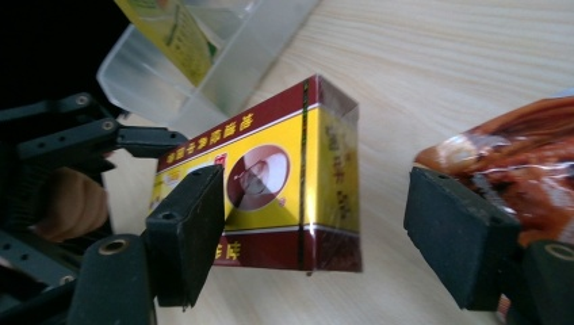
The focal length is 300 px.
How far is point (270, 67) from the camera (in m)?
0.29
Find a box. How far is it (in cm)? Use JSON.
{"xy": [283, 146], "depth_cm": 9.8}
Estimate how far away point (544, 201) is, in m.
0.11
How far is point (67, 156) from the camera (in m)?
0.15
